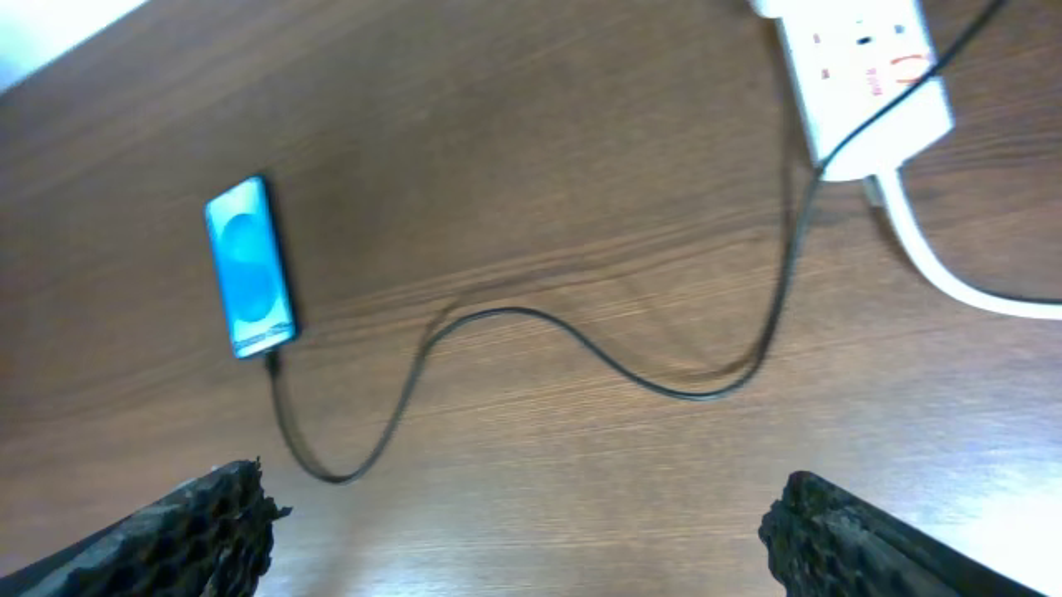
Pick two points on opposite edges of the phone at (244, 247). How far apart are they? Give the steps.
Actual size ≈ 15.6 cm
Opposite edges: (232, 189), (267, 350)
Size in the image = √((267 - 232)² + (350 - 189)²) = 165 px
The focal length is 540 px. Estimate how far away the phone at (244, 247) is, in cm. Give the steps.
Depth = focal length · actual size / size in the image = 540 · 15.6 / 165 = 51.1 cm
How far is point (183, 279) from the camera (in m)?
0.532
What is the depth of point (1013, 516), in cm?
29.2
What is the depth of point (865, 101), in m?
0.308
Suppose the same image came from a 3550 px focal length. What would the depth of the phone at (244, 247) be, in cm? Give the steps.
Depth = focal length · actual size / size in the image = 3550 · 15.6 / 165 = 335.6 cm
